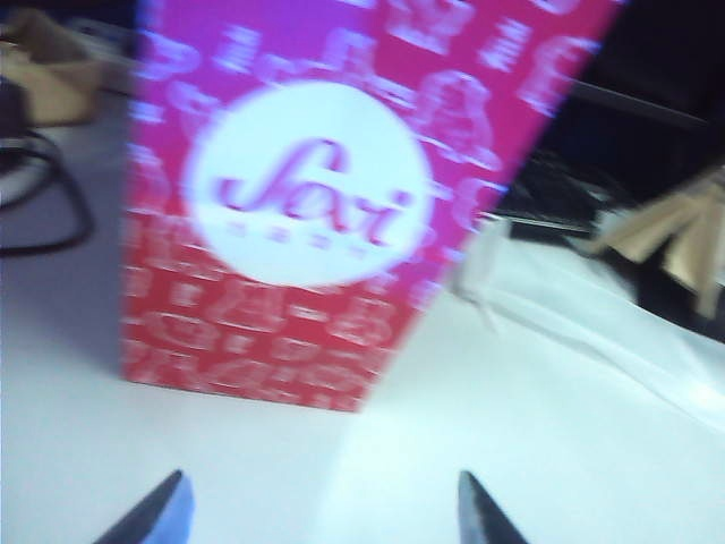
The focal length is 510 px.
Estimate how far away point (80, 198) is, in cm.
34.7
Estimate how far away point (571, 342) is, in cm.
40.7
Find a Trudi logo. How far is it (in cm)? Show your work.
Position in the image: (308, 193)
Endpoints: (186, 196), (429, 172)
Size in the image = sqrt((429 - 186)^2 + (196 - 172)^2) = 244 px
True size: about 8.3 cm
Depth = focal length * true size / size in the image = 510 * 8.3 / 244 = 17.3 cm
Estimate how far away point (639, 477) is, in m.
0.32
